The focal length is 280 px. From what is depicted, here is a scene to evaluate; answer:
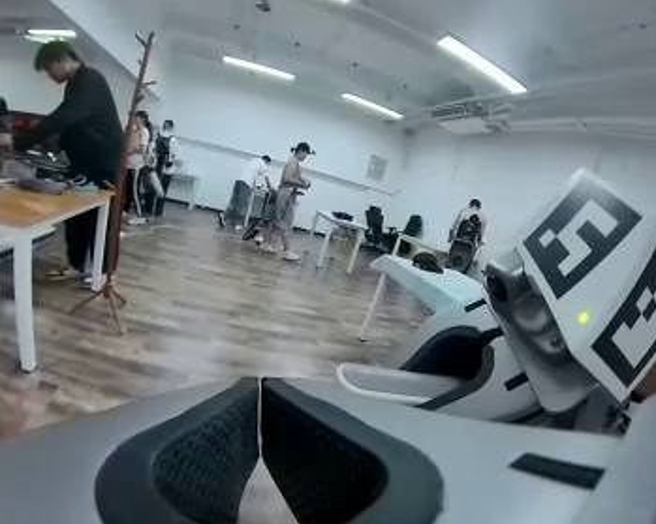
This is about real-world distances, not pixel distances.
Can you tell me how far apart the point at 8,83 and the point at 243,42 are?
524.6 centimetres

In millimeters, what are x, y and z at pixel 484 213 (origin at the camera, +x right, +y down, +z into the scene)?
(2589, -756, 4590)

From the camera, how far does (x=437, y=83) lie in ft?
14.304

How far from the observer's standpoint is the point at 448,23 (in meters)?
2.892

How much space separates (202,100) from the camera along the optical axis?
15.909ft

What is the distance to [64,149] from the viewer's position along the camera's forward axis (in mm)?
1210

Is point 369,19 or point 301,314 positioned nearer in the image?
point 301,314

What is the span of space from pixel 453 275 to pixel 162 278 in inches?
97.67

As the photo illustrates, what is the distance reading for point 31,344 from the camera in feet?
2.650

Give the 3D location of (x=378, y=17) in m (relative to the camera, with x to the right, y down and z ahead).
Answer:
(0.814, -3.063, 2.985)

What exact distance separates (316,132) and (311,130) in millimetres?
127

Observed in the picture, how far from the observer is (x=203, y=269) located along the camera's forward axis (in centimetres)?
275.1

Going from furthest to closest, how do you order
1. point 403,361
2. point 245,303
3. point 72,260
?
point 245,303 > point 72,260 > point 403,361

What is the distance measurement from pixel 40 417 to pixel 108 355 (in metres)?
0.509

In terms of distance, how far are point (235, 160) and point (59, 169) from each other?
14.714 ft

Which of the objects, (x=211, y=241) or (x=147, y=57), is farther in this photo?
(x=211, y=241)

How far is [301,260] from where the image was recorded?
436.8 cm

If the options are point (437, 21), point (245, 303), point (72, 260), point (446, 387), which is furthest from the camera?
point (437, 21)

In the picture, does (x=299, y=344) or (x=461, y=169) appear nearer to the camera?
(x=299, y=344)

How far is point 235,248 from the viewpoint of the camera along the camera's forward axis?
12.431ft

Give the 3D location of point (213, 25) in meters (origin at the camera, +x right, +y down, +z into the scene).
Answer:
(-1.693, -3.935, 3.530)

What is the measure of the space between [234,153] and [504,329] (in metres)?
5.972

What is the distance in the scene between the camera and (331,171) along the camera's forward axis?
5.984 m
